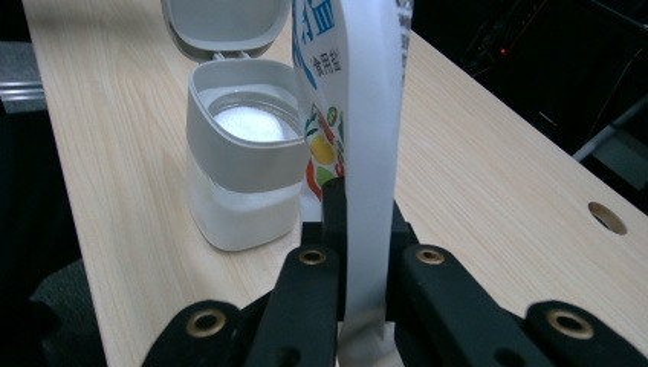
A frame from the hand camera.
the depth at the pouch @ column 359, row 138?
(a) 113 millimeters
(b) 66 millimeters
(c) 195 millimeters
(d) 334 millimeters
b
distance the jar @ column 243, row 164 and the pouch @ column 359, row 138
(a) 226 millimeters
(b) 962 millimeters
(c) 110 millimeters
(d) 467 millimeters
c
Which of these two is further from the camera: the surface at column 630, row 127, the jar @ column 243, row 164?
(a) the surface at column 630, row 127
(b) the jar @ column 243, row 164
a
